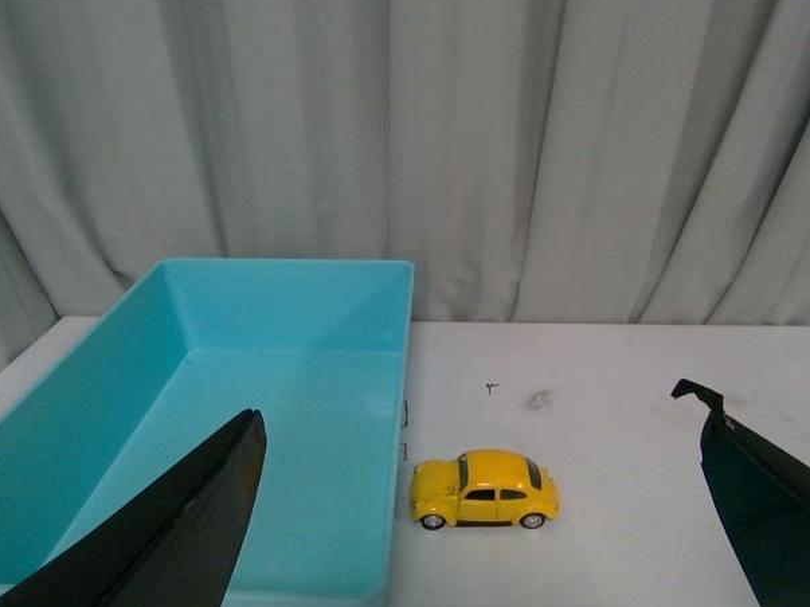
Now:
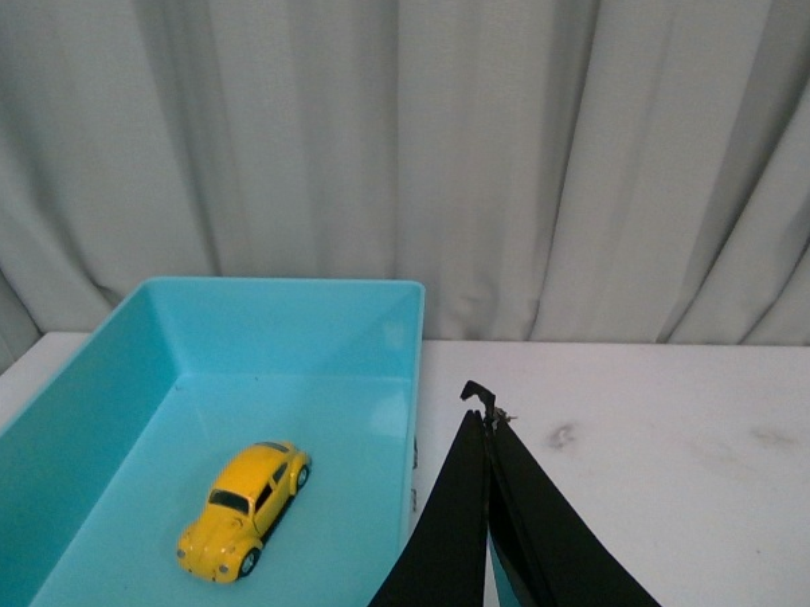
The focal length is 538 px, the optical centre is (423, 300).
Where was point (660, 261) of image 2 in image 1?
[626, 244]
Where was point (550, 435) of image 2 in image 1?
[528, 399]
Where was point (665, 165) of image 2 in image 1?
[627, 156]
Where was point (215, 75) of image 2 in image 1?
[228, 76]
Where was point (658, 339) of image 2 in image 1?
[630, 319]
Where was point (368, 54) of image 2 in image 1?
[363, 57]
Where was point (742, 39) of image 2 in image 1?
[687, 44]
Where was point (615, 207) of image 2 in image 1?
[584, 194]
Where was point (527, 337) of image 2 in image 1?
[509, 318]
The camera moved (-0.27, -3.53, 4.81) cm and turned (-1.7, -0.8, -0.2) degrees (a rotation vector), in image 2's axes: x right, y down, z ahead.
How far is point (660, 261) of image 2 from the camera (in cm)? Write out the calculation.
Same point in image 1: (626, 244)
Lens distortion: small
Corrected for the turn = (626, 244) rotated by (1.7, 0.8, 0.2) degrees = (636, 228)
Parallax in y = 228 - 261 = -33 px
Pixels from centre = 228 - 300 = -72 px
Depth = (focal length · move down - pixels from centre · move ahead) / parallax = (538 · (-3.53) - (-72) · 4.81) / (-33) = (-1899.14 - (-346.32)) / (-33) = -1552.82 / (-33) = 47.1 cm
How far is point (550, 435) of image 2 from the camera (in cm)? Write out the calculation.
Same point in image 1: (528, 399)
Lens distortion: small
Corrected for the turn = (528, 399) rotated by (1.7, 0.8, 0.2) degrees = (535, 383)
Parallax in y = 383 - 435 = -52 px
Pixels from centre = 383 - 300 = 83 px
Depth = (focal length · move down - pixels from centre · move ahead) / parallax = (538 · (-3.53) - 83 · 4.81) / (-52) = (-1899.14 - 399.23) / (-52) = -2298.37 / (-52) = 44.2 cm
